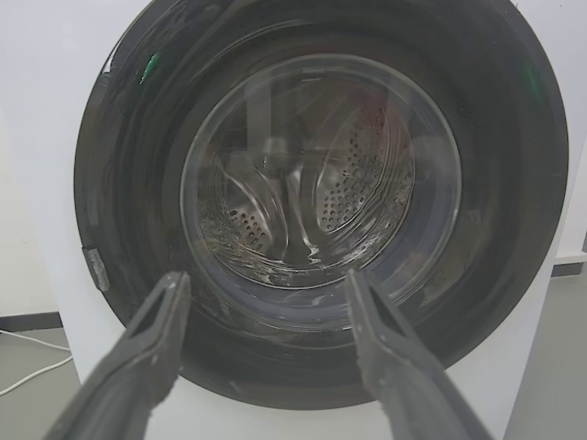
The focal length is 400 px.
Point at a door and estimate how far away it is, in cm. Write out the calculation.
Pixel: (124, 180)
Opposite edges: (74, 193), (563, 193)
Size in the image = 563 - 74 = 489 px
Real size ≈ 48.3 cm
Distance = focal length · real size / size in the image = 400 · 48.3 / 489 = 39.5 cm
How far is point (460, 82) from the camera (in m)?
0.369
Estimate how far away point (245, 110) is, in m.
0.408
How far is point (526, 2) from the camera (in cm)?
37.5
